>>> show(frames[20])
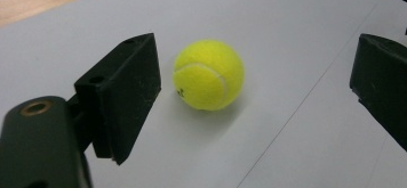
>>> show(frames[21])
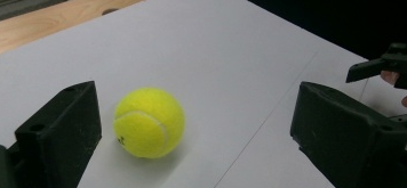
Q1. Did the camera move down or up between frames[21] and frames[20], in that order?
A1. down

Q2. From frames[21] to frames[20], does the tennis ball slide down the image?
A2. no

